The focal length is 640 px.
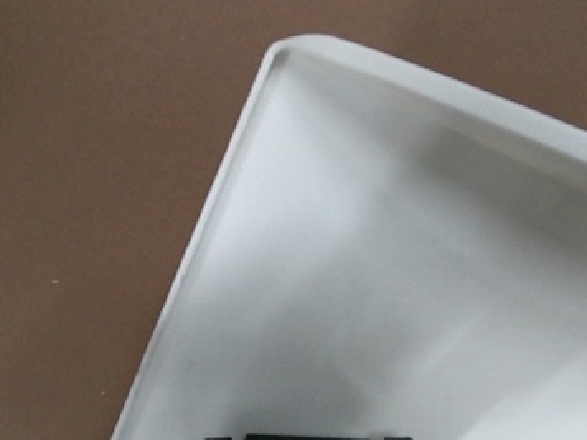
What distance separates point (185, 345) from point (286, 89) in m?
0.079

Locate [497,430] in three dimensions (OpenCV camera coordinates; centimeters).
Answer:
(5.6, 5.9, 17.1)

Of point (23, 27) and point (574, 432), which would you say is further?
point (23, 27)

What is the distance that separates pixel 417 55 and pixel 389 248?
14.5 cm

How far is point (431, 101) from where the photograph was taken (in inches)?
7.08

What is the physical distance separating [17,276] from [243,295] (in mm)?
165

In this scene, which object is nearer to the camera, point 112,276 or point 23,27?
point 23,27

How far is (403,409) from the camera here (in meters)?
0.172

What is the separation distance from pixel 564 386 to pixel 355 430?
2.34 inches

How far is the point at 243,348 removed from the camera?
0.584 ft

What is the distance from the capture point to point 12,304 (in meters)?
0.302

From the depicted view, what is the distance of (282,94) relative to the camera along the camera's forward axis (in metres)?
0.187

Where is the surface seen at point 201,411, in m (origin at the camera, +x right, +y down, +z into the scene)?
(-0.025, 0.054, 0.180)

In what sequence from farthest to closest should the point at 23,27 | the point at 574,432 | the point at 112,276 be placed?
the point at 112,276, the point at 23,27, the point at 574,432

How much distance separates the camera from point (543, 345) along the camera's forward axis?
17.0 centimetres

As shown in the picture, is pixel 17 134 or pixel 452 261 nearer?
pixel 452 261

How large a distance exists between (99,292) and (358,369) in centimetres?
16.8

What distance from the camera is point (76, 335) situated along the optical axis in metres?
0.306

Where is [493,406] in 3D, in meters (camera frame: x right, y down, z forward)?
(0.055, 0.052, 0.171)

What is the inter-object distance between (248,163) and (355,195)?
0.031m

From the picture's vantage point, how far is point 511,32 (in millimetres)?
289

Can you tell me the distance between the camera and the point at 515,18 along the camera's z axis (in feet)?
0.943

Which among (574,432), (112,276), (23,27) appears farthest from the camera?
(112,276)
